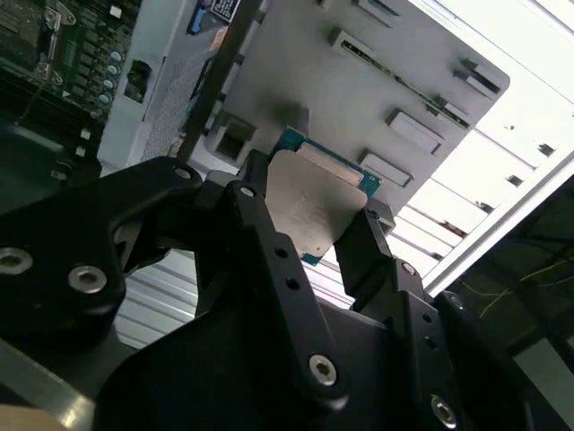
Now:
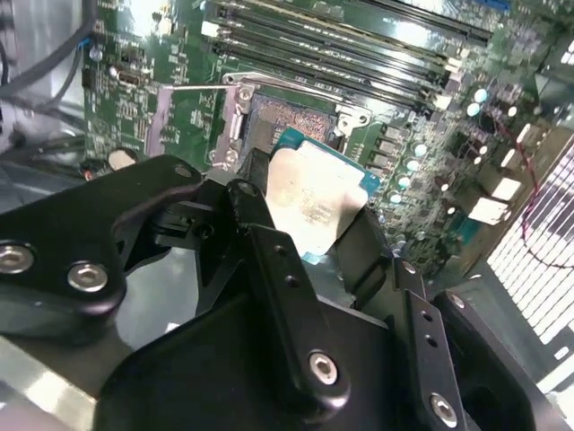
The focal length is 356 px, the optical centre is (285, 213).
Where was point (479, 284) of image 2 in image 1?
hidden
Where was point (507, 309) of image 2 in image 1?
hidden
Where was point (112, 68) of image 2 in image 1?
out of view
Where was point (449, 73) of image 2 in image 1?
out of view
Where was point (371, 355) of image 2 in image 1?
on the gripper
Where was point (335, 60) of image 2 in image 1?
out of view
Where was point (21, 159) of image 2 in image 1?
out of view
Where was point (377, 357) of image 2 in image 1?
on the gripper
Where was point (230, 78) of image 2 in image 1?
out of view
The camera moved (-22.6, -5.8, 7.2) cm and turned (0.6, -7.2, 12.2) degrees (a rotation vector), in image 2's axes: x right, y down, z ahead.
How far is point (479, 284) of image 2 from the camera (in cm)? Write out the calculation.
In image 1: hidden, so can't triangulate
Depth ≈ 25.1 cm
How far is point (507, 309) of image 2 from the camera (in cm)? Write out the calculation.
In image 1: hidden, so can't triangulate
Depth ≈ 22.4 cm
